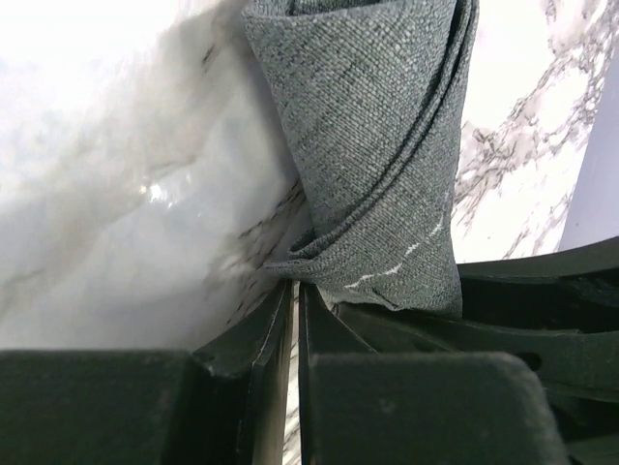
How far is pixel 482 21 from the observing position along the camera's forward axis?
189mm

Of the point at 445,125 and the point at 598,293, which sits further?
the point at 598,293

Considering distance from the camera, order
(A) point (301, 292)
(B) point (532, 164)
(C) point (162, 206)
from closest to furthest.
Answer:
(C) point (162, 206), (A) point (301, 292), (B) point (532, 164)

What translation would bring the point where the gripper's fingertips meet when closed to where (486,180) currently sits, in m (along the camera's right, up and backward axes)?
(0.128, 0.058, -0.114)

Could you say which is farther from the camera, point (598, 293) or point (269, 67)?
point (598, 293)

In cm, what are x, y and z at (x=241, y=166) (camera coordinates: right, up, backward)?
(-2.2, 2.2, -11.9)

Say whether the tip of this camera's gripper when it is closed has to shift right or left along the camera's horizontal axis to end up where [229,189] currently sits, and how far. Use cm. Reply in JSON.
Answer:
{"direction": "left", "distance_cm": 2.0}

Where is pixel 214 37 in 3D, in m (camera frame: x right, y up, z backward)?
(-0.026, 0.053, -0.100)

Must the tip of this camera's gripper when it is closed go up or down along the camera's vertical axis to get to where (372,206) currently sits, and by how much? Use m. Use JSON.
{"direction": "up", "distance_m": 0.027}

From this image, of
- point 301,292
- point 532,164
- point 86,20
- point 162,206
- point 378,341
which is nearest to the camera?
point 86,20

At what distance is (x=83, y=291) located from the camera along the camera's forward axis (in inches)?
3.87

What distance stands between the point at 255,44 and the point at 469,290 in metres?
0.12

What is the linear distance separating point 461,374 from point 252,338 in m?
0.06

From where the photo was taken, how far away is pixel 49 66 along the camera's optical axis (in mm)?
78

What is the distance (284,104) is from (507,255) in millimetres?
339

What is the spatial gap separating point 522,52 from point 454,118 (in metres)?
0.18

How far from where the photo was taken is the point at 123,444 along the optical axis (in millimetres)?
29

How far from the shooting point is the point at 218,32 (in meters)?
0.10

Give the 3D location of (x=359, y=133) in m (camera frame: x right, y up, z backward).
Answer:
(0.011, 0.025, -0.091)

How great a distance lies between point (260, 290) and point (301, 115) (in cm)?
7.4

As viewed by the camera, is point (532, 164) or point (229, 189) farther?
point (532, 164)

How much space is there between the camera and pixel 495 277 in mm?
148

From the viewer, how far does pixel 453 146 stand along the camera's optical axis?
106 millimetres

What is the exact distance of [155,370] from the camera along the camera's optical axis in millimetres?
33

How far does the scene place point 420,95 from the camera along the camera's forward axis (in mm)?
92

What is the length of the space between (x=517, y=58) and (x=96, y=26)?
240mm

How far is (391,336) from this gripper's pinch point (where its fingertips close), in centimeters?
4.3
